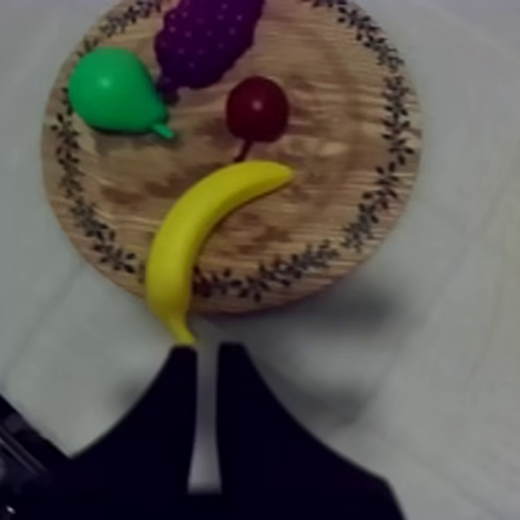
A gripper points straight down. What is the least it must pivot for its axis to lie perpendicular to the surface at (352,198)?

8 degrees

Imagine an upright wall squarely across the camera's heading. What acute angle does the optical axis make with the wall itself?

11 degrees

